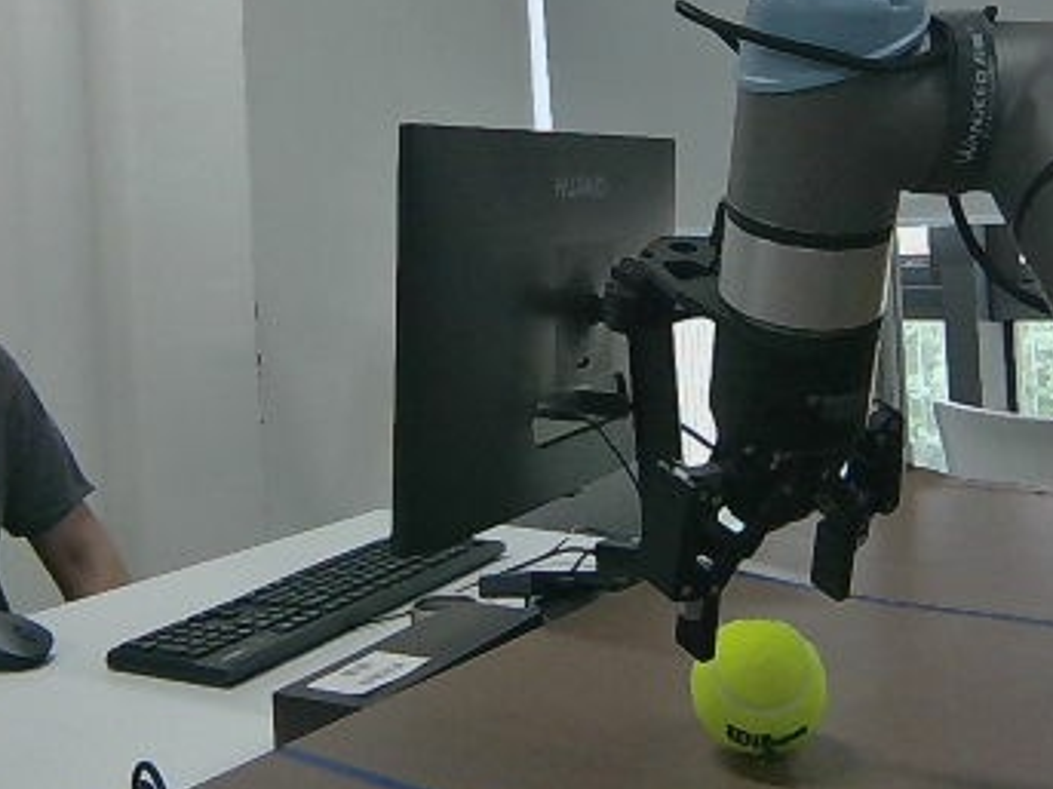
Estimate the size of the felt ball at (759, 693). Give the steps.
Real size ≈ 6.3 cm
Opposite edges: (759, 621), (759, 753)
Apparent size = 753 − 621 = 132 px
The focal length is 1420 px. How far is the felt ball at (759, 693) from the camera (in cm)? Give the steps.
Depth = focal length × real size / apparent size = 1420 × 6.3 / 132 = 67.8 cm
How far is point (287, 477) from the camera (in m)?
2.326
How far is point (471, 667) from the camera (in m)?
0.879
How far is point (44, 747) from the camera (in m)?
1.025
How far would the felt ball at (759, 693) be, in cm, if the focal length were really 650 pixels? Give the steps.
Depth = focal length × real size / apparent size = 650 × 6.3 / 132 = 31.0 cm
